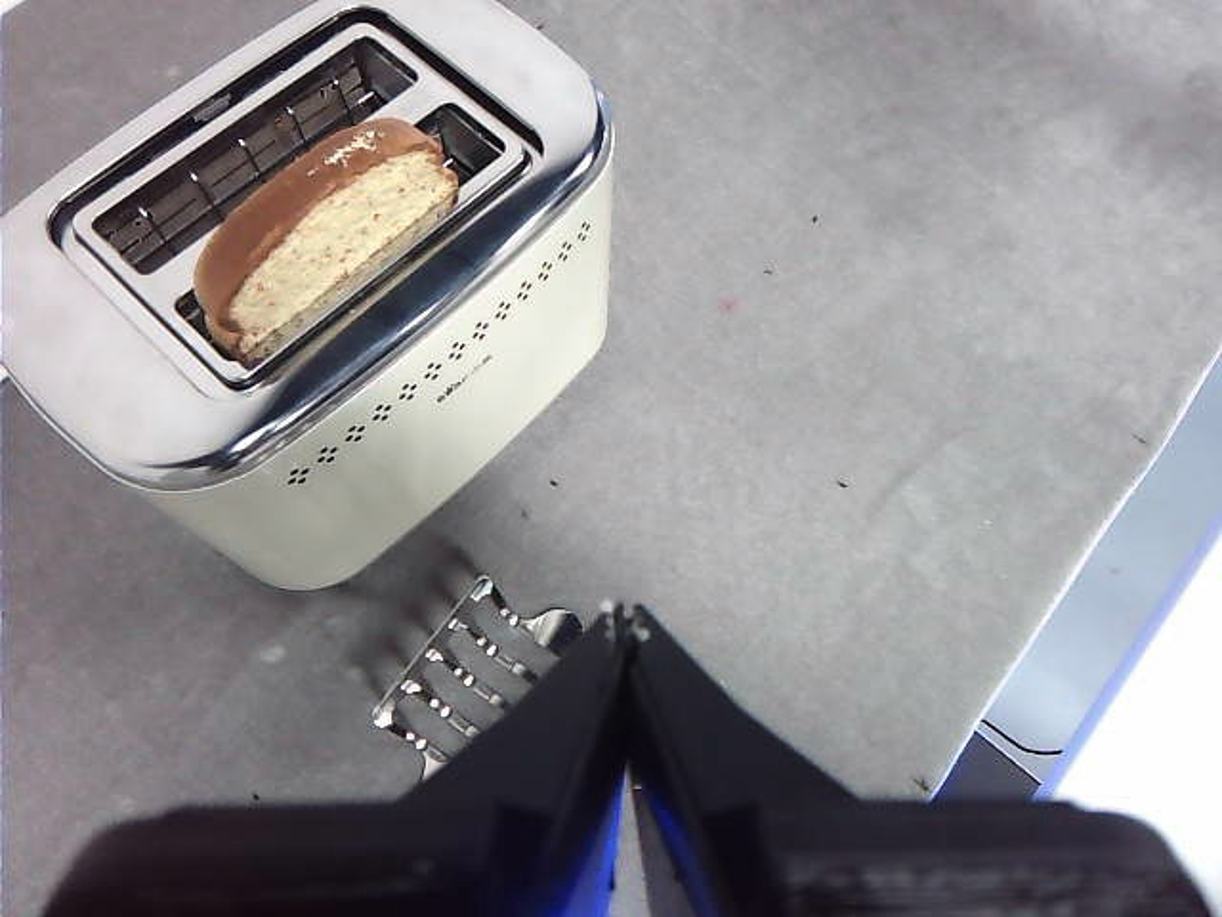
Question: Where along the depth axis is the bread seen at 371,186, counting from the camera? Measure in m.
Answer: 0.305 m.

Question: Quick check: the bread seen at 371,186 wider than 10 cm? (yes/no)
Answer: No.

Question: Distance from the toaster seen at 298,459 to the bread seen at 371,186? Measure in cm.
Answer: 10.5 cm.

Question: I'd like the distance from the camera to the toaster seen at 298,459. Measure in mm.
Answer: 329 mm.

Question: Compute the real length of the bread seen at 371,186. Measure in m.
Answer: 0.102 m.

